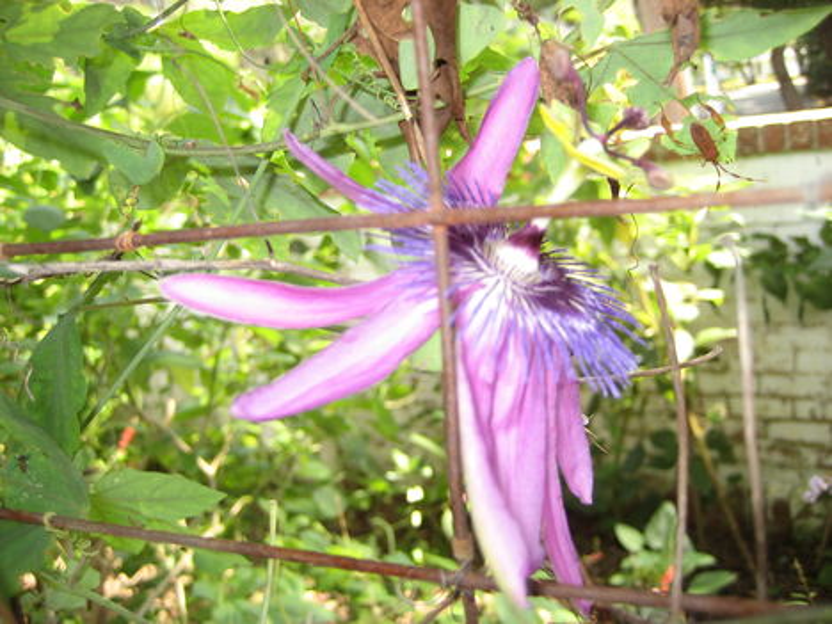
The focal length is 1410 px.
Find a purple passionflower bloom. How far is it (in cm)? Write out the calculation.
Location: (493, 342)
Edges: (290, 134), (584, 603)
Size in pixels = sqrt((584 - 290)^2 + (603 - 134)^2) = 554 px
Physical size ≈ 11.7 cm
Distance from the camera = focal length * physical size / size in pixels = 1410 * 11.7 / 554 = 29.8 cm
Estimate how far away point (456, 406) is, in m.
0.277
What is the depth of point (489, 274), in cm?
31.7
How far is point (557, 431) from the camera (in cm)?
31.4
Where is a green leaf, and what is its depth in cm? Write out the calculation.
Location: (59, 383)
Edges: (61, 317), (64, 450)
Size in pixels = sqrt((64 - 61)^2 + (450 - 317)^2) = 133 px
Physical size ≈ 3.6 cm
Distance from the camera = focal length * physical size / size in pixels = 1410 * 3.6 / 133 = 38.2 cm
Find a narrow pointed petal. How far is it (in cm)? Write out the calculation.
Location: (489, 500)
Edges: (459, 363), (520, 605)
Size in pixels = sqrt((520 - 459)^2 + (605 - 363)^2) = 250 px
Physical size ≈ 4.6 cm
Distance from the camera = focal length * physical size / size in pixels = 1410 * 4.6 / 250 = 25.9 cm
